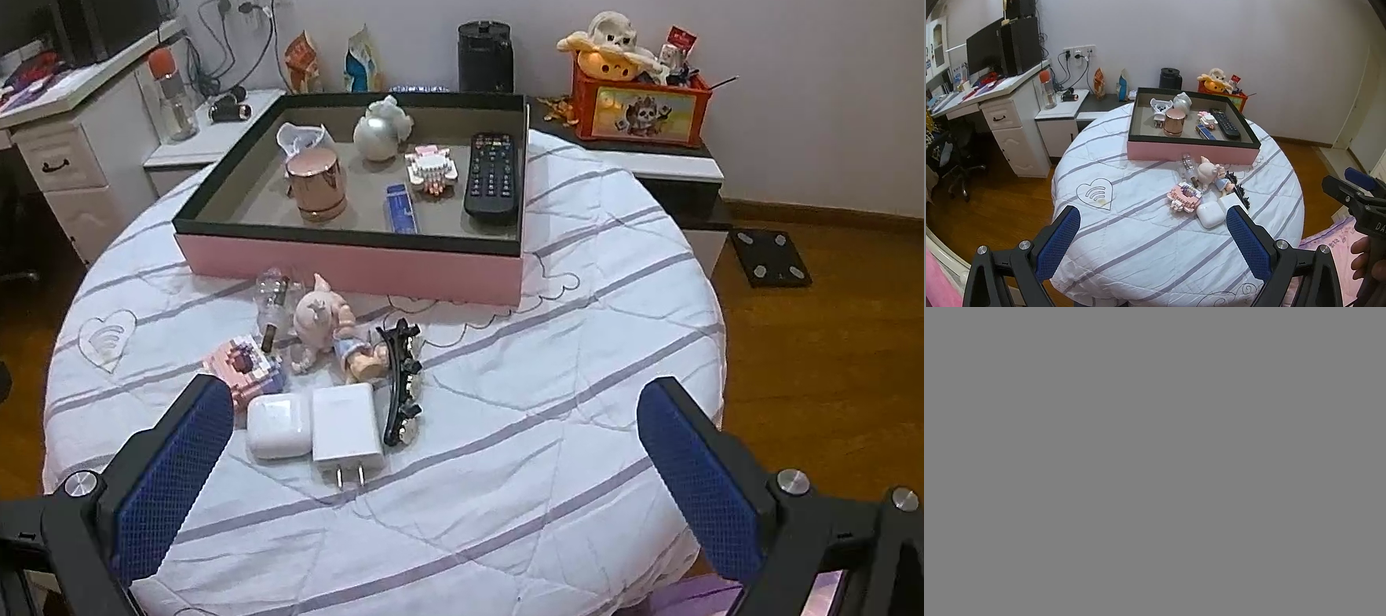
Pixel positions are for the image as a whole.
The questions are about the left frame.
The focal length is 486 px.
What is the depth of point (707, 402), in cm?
27.1
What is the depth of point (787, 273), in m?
1.240
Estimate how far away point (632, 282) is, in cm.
35.3
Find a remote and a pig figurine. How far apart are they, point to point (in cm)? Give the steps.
Remote: pixel (493, 177), depth ≈ 43.6 cm
Pig figurine: pixel (324, 318), depth ≈ 30.7 cm
Gap across the image ≈ 16.6 cm
Depth gap = 43.6 - 30.7 = 12.9 cm
Total distance = √(gap across the image² + depth gap²) = √(16.6² + 12.9²) = 21.0 cm
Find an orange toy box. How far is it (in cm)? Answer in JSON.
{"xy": [638, 103], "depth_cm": 103.6}
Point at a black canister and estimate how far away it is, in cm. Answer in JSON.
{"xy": [485, 55], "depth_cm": 110.1}
